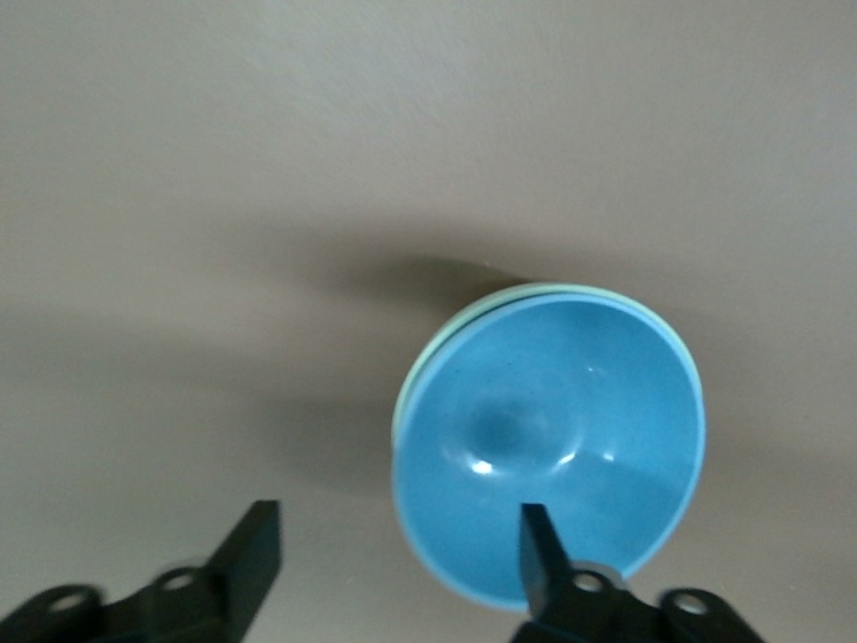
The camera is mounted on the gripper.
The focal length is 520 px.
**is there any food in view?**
no, there's no food

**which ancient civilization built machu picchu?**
the inca built machu picchu in the 15th century.

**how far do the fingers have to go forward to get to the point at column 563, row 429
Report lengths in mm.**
102 millimetres.

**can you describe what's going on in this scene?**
a shiny blue bowl sits nested in a pale green one on a plain greyish surface. two black gripper fingers reach in from the bottom of the view, one of them over the blue bowl. soft shadows spread out to the left of the bowls.

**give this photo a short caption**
stacked bowls below a robot gripper

